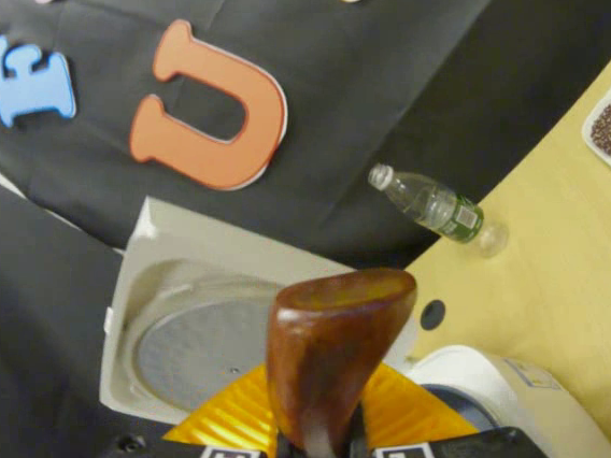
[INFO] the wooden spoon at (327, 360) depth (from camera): 7.1 cm
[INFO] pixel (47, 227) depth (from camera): 73.1 cm
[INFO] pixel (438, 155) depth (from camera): 54.3 cm
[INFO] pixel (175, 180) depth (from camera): 64.7 cm
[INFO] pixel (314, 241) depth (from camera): 65.4 cm
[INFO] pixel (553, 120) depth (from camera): 45.6 cm
